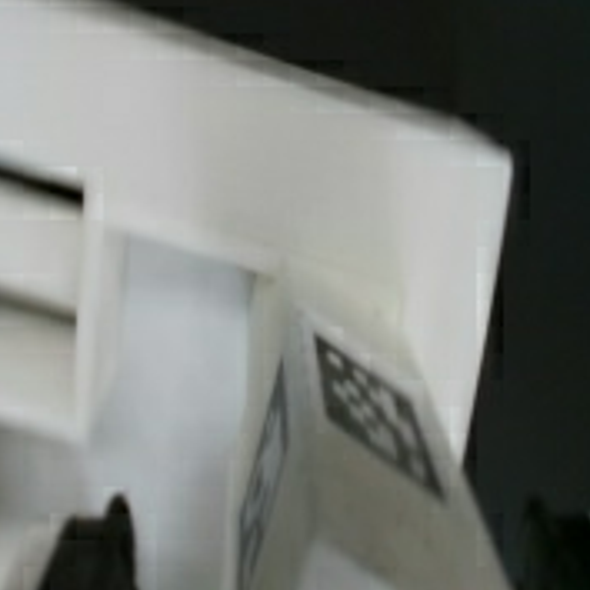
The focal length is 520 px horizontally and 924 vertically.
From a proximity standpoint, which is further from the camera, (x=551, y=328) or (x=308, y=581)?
(x=551, y=328)

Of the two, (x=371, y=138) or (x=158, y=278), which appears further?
(x=158, y=278)

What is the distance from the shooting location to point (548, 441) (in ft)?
0.539

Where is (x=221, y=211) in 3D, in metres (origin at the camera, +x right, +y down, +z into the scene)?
(-0.016, -0.010, 0.117)

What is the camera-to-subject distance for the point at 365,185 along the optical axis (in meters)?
0.118

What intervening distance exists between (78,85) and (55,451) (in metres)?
0.069

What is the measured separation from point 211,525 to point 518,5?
0.120 m

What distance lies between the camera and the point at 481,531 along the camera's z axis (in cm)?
7.9

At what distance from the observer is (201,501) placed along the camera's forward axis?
0.159 metres

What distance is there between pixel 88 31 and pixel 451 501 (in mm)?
87

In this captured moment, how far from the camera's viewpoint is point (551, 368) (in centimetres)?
16.0

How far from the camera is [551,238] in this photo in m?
0.153

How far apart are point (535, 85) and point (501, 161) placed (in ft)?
0.122

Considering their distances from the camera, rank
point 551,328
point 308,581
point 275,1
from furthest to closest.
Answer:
point 551,328
point 275,1
point 308,581

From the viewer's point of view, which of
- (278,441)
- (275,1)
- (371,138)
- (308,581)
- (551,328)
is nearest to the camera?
(308,581)

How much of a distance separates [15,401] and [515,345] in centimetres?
13.5

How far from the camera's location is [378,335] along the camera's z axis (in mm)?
113

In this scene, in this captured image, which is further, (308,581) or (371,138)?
(371,138)

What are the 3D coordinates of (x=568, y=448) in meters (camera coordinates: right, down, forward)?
(0.085, 0.027, 0.165)

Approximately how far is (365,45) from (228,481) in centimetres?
8.1

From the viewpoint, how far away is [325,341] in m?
0.096

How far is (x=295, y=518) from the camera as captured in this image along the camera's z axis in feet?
0.221

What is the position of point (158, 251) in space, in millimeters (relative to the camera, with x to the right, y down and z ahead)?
(-37, -7, 144)
